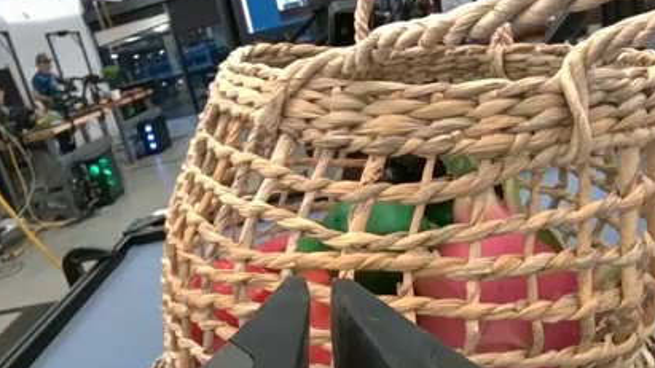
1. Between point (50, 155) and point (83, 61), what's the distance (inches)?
~64 in
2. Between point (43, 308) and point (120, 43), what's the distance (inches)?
~144 in
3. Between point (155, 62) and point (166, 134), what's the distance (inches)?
~31 in
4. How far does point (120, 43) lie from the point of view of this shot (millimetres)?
Its depth is about 5564 mm.
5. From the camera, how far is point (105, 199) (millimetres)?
4661 mm.
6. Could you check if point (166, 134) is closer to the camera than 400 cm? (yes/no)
no
